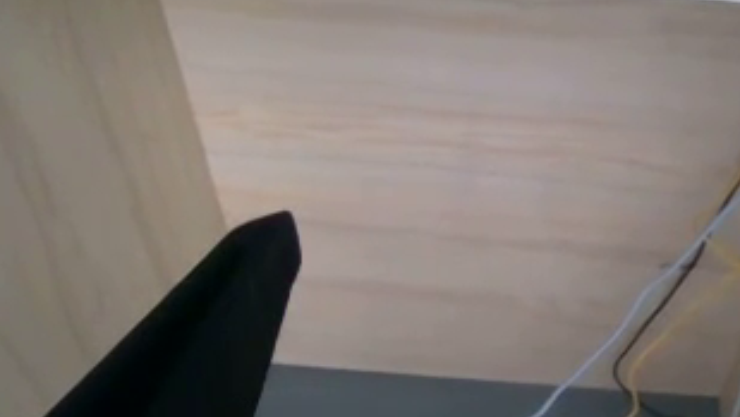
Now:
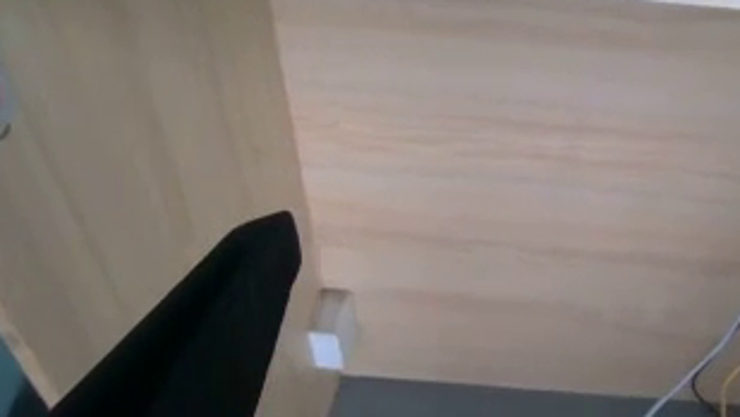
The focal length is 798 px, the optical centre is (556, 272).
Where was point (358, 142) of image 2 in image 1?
[258, 127]
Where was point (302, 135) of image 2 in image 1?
[203, 120]
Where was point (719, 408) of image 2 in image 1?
[633, 396]
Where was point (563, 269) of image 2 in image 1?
[475, 256]
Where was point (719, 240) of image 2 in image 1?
[626, 227]
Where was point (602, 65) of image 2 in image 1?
[490, 50]
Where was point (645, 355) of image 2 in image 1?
[565, 344]
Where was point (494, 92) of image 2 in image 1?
[387, 77]
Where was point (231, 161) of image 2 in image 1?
[107, 142]
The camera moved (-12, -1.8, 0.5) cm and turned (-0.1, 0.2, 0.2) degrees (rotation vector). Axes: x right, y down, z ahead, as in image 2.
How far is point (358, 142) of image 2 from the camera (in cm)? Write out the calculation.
Match in image 1: (258, 127)
Lens distortion: small
Corrected for the turn = (258, 127) rotated by (0.1, -0.2, -0.2) degrees = (254, 126)
Disparity in x = 254 - 358 = -104 px
Pixels from centre = 254 - 556 = -302 px
Depth = (focal length * move right - pixels from centre * move ahead) / disparity = (798 * (-12) - (-302) * 0.5) / (-104) = (-9576 - (-151)) / (-104) = -9425 / (-104) = 90.6 cm
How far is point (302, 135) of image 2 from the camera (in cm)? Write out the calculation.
Match in image 1: (203, 120)
Lens distortion: small
Corrected for the turn = (203, 120) rotated by (0.1, -0.2, -0.2) degrees = (199, 120)
Disparity in x = 199 - 302 = -103 px
Pixels from centre = 199 - 556 = -357 px
Depth = (focal length * move right - pixels from centre * move ahead) / disparity = (798 * (-12) - (-357) * 0.5) / (-103) = (-9576 - (-178.5)) / (-103) = -9397.5 / (-103) = 91.2 cm
